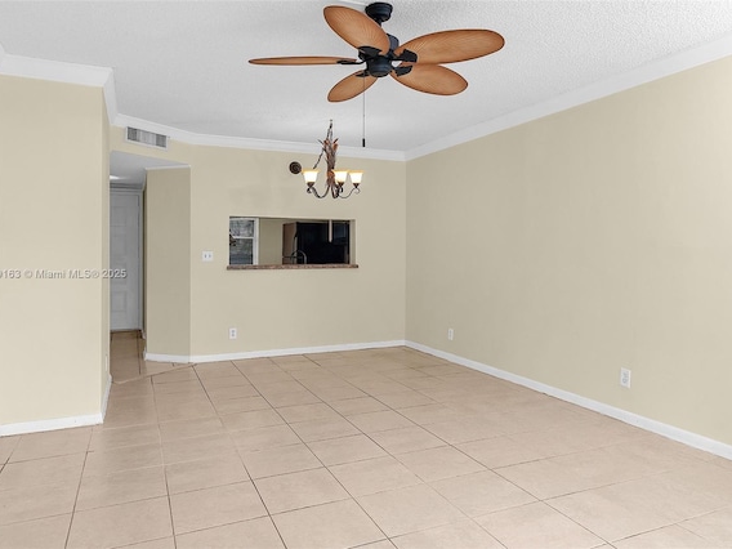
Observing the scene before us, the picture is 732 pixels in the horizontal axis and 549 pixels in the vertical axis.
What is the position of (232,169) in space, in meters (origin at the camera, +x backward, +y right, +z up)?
(-5.76, -1.43, 1.13)

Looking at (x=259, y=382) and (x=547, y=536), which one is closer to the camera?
(x=547, y=536)

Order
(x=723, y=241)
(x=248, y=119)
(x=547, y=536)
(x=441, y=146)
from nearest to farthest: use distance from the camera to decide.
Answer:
(x=547, y=536) → (x=723, y=241) → (x=248, y=119) → (x=441, y=146)

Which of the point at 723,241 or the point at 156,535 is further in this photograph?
the point at 723,241

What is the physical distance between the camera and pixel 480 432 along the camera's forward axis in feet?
11.6

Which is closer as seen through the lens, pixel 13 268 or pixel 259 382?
pixel 13 268

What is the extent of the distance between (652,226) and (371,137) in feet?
9.96

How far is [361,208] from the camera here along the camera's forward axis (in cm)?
637

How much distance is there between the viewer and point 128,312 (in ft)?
26.0

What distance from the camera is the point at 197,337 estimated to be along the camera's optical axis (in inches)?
222

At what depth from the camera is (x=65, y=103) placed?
3535 mm

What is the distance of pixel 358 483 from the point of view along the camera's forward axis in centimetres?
274

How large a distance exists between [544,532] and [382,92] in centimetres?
314

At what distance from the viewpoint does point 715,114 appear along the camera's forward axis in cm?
312

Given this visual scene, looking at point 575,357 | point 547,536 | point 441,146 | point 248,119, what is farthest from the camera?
point 441,146

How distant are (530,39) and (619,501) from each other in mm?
2507

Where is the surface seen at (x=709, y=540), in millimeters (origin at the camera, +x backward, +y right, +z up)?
(-2202, 1427, -1106)

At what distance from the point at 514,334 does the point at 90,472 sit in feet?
11.2

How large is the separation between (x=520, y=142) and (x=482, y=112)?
0.42 m

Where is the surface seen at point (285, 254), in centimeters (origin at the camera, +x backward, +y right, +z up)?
(-620, -93, 23)

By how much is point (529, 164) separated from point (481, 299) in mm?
1383

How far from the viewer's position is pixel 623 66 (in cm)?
351

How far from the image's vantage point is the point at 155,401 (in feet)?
13.9
